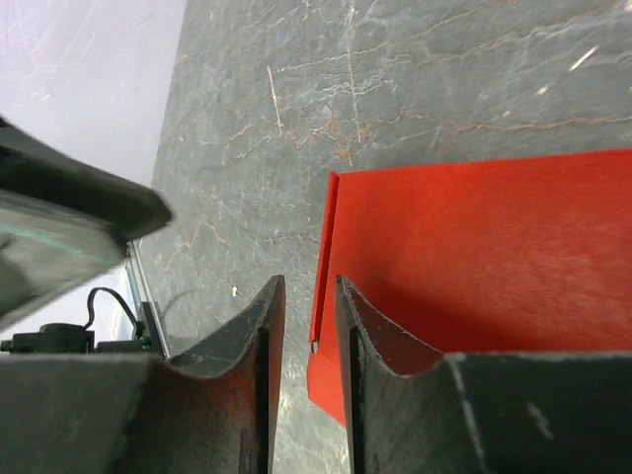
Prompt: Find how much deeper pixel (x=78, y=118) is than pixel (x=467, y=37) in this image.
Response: 45.5 centimetres

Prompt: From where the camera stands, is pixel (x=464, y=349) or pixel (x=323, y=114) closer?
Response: pixel (x=464, y=349)

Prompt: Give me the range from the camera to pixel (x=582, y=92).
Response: 11.6 centimetres

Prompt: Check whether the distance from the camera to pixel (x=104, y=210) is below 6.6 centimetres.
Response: no

